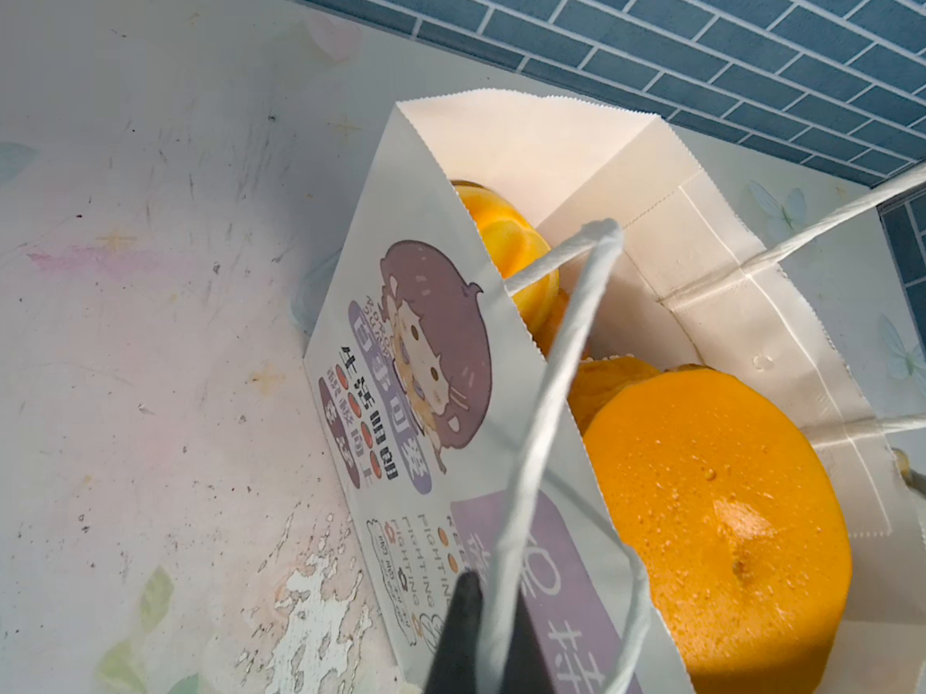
> Which way should I jog the tool to line it up with the round orange cake seen at (715, 507), left or right?
Right.
> Give the along-axis distance from the fingertip plane to the round orange cake seen at (715, 507). In centimeters, please.
About 5.6 cm.
